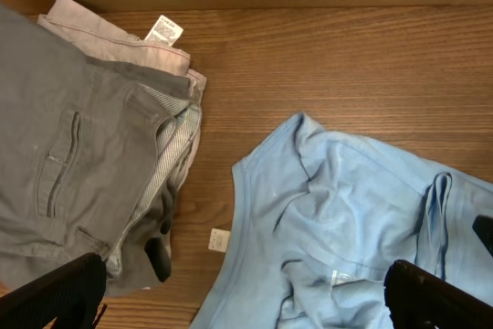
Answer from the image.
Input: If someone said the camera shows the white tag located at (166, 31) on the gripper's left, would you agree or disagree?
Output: agree
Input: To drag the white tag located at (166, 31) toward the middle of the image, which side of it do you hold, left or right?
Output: right
